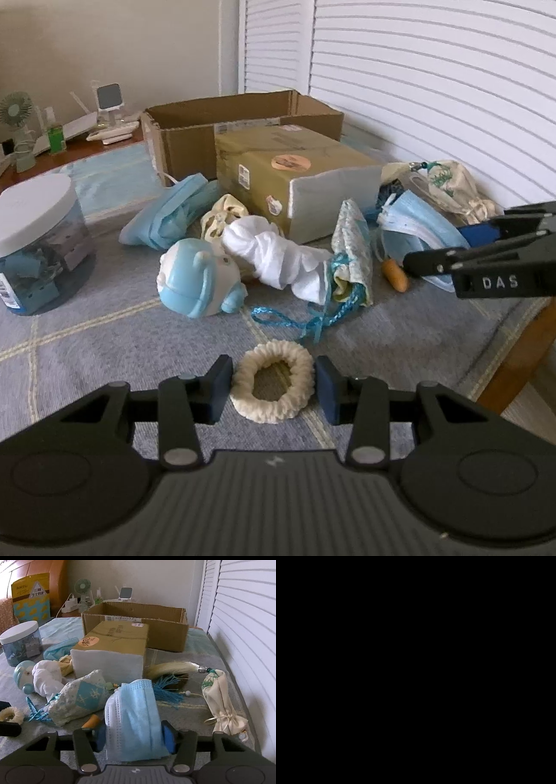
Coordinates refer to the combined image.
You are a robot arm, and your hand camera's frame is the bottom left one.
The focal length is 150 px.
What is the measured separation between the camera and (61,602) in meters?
0.861

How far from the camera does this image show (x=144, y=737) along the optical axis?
0.419 feet

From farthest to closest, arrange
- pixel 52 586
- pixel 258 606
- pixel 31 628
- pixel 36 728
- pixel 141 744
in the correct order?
pixel 52 586 → pixel 31 628 → pixel 258 606 → pixel 36 728 → pixel 141 744

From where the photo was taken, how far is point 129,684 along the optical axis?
0.165 meters

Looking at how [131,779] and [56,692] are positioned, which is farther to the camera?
[56,692]

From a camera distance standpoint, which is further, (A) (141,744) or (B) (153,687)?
(B) (153,687)

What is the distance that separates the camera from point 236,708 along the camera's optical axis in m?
0.195

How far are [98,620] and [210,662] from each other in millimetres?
243

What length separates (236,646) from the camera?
0.288 m

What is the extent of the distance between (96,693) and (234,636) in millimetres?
311

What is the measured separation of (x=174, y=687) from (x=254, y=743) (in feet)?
0.452

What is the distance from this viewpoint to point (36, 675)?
17.0 centimetres

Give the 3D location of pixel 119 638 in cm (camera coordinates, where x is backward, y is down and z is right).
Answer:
(-21.7, -4.8, -2.6)

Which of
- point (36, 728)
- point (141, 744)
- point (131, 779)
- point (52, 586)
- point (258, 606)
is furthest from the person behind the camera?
point (52, 586)

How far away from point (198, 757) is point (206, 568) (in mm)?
973

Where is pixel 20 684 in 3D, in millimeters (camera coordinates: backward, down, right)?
(-180, 14, -169)

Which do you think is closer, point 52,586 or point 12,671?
point 12,671

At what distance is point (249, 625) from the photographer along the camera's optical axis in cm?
23.0

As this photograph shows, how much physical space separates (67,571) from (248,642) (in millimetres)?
1197

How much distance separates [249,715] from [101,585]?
109.9 cm

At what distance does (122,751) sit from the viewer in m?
0.126

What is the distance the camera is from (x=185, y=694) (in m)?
0.213

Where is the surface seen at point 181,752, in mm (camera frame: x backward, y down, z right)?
(-64, 37, 21)
